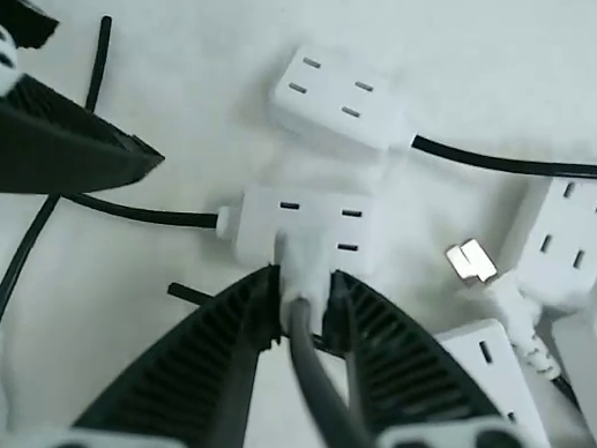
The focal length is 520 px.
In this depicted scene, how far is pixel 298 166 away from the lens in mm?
202

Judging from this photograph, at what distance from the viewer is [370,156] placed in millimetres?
199

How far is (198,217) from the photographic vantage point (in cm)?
19.2

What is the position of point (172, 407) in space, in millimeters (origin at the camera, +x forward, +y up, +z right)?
(86, -29, -20)

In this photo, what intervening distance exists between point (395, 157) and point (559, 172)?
0.194 feet

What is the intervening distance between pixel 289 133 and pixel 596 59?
0.439 ft

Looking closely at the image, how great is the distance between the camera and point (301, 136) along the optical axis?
0.205 m

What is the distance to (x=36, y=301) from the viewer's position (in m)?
0.191

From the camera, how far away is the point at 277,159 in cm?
20.3

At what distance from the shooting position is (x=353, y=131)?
0.193m

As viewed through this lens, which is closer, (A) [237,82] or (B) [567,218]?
(B) [567,218]

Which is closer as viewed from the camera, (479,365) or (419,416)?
(419,416)

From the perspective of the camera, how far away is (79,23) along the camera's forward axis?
0.218 metres

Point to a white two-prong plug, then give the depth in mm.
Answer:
(299,269), 122 mm

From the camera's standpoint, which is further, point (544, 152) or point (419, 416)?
point (544, 152)

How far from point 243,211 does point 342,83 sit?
0.062m

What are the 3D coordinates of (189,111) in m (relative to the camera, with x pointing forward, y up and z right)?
(0.208, 0.045, -0.043)

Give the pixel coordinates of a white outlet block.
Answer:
[304, 224]
